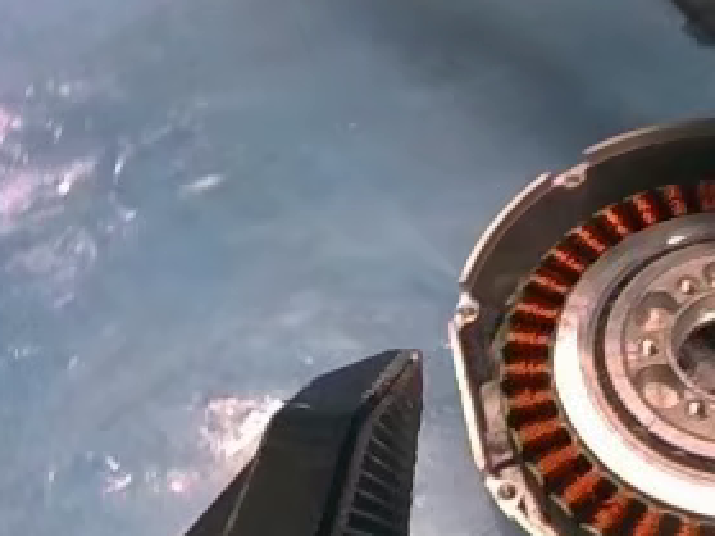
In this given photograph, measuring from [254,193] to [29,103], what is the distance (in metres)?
0.068

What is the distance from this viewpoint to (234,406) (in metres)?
0.204

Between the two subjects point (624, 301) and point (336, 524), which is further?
point (624, 301)

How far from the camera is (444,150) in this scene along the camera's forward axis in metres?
0.236

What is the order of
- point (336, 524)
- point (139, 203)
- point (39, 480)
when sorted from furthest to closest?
point (139, 203) → point (39, 480) → point (336, 524)

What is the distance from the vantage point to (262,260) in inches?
8.84

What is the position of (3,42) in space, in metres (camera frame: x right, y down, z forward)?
(-0.091, -0.059, 0.281)

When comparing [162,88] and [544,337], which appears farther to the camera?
[162,88]

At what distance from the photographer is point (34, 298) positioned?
0.228 metres

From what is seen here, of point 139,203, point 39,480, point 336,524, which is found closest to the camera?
point 336,524

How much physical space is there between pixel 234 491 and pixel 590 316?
106mm

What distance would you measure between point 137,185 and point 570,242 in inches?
4.30

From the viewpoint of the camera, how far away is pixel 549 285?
0.579 ft

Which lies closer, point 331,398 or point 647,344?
point 331,398

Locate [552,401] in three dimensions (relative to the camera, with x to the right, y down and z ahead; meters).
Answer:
(0.032, 0.022, 0.165)

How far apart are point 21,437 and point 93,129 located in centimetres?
8.2

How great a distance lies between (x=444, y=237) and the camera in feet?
0.726

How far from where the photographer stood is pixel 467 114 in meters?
0.240

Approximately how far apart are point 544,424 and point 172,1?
0.563ft

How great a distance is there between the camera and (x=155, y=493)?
19.6 centimetres

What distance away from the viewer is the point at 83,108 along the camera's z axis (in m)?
0.261

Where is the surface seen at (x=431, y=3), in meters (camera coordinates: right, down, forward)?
(0.020, -0.069, 0.265)

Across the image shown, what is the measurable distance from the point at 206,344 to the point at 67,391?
2.8cm
